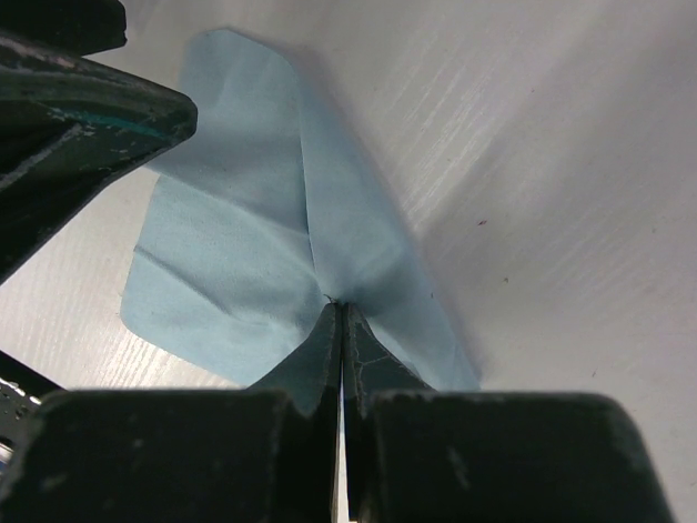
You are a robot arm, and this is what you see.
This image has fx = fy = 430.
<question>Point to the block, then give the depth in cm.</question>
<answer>not in this picture</answer>
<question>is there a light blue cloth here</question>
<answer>yes</answer>
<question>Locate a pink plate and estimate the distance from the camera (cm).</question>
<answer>no pink plate in view</answer>
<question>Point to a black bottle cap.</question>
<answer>not in view</answer>
